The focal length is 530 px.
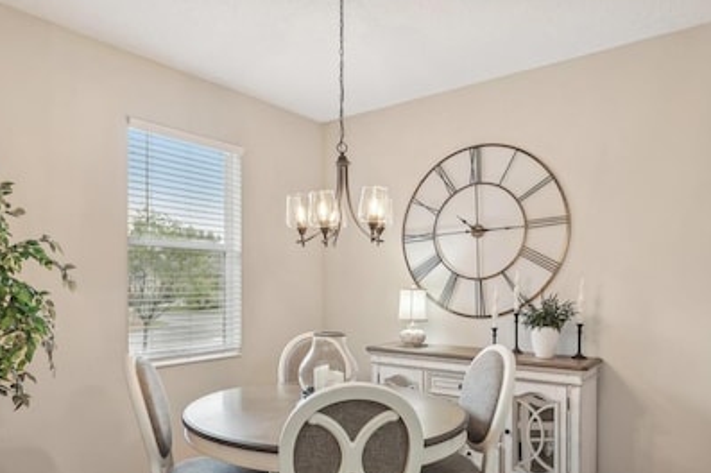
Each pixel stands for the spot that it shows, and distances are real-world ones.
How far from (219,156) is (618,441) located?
10.6 ft

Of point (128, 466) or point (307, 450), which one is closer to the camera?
point (307, 450)

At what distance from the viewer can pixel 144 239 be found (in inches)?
131

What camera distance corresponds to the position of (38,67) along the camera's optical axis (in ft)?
9.42

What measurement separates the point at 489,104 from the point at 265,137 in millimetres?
1700

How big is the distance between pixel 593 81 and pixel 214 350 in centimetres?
308

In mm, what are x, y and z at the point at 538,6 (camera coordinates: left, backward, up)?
(-938, -2927, 1182)

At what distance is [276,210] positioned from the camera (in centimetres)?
429

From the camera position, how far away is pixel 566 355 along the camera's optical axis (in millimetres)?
3391

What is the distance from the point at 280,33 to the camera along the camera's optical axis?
3.14 m

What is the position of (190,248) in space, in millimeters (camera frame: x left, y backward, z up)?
(1147, -3632, -86)

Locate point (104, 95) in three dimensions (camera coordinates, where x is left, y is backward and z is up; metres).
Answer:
(1.50, -3.17, 0.83)

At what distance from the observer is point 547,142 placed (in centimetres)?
363

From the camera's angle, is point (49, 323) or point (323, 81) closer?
point (49, 323)

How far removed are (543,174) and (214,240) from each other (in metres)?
2.30

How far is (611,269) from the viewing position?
3.34 meters

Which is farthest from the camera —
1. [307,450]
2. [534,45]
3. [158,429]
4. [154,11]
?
[534,45]

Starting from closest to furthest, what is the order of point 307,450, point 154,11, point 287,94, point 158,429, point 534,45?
point 307,450 → point 158,429 → point 154,11 → point 534,45 → point 287,94

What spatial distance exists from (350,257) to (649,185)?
2219 mm

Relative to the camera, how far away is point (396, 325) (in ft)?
13.8

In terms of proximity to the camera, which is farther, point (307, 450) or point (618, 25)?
point (618, 25)

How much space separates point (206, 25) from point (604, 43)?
234cm

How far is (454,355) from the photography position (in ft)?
11.1
